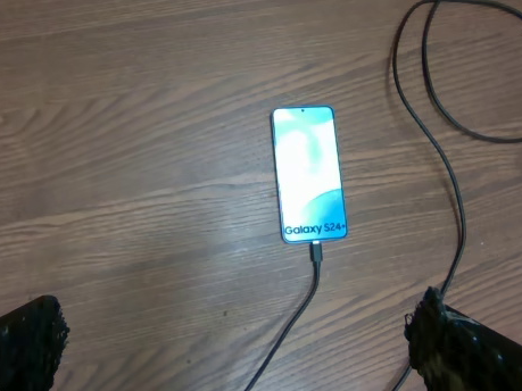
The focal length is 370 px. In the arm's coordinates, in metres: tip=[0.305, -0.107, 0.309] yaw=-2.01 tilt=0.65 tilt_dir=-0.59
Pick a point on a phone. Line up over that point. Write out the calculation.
Phone: at (303, 124)
Where the gripper would land: (209, 269)
Error right in the image: about 0.105 m
Error up in the image: about 0.167 m
Image right, in the arm's axes = (cos(yaw), sin(yaw)) = (cos(-2.01), sin(-2.01)) = (-0.425, -0.905)
Image up, in the arm's axes = (-sin(yaw), cos(yaw)) = (0.905, -0.425)
Move = error right * image right + error up * image up = 0.105 * (-0.425, -0.905) + 0.167 * (0.905, -0.425) = (0.107, -0.166) m
New position = tip + move = (0.305, -0.107) + (0.107, -0.166) = (0.412, -0.273) m
Distance to move = sqrt(0.107^2 + (-0.166)^2) = 0.197 m
Lined up before moving (within 0.02 m)? 0.197 >= 0.02, so no
